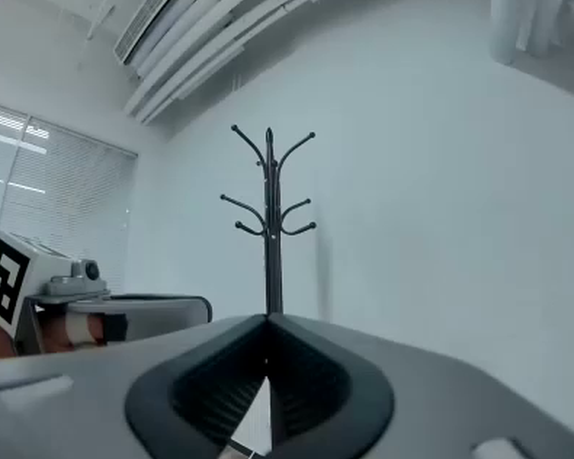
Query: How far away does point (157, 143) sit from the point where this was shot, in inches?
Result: 79.5 in
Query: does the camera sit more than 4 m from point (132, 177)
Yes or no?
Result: no
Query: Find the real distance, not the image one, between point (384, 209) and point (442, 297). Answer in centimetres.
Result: 41.4 cm
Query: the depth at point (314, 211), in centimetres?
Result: 108.0 cm
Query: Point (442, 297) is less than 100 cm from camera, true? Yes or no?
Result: yes
